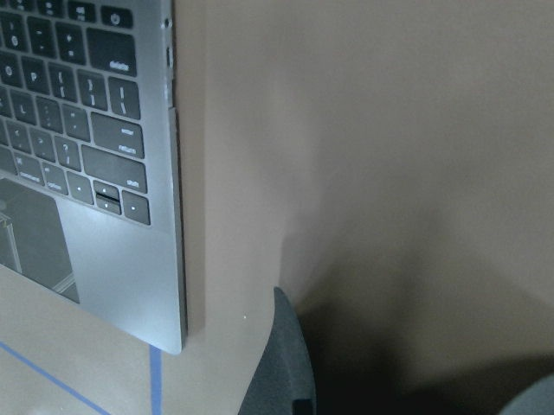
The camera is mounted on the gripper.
Operator: How far back from the lens is the point at (x=181, y=251), in centimeters?
Robot: 20.9 cm
Operator: Does the point at (x=357, y=28) or the point at (x=309, y=129) sit farther from the camera?
Robot: The point at (x=309, y=129)
Operator: How far from the camera would you say the point at (x=60, y=394) is, in centimeters?
Robot: 38.3 cm
Operator: Figure out the depth difference between the point at (x=279, y=25) and the closer point at (x=510, y=62)
Answer in centimeters.
Robot: 2.4 cm
